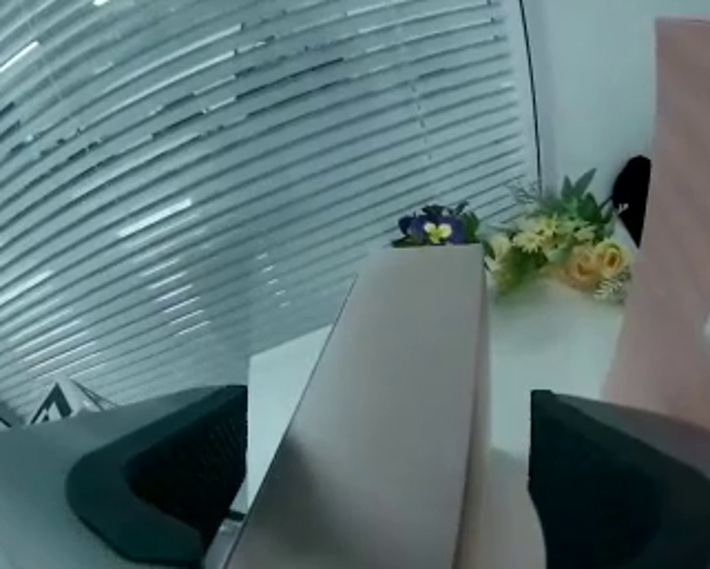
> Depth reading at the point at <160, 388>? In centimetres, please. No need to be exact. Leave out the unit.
53
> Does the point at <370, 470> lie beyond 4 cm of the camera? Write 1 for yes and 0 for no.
1
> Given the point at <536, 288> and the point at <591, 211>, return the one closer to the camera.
point at <591, 211>
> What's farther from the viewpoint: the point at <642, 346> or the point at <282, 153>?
point at <282, 153>
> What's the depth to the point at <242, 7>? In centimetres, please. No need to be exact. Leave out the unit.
27
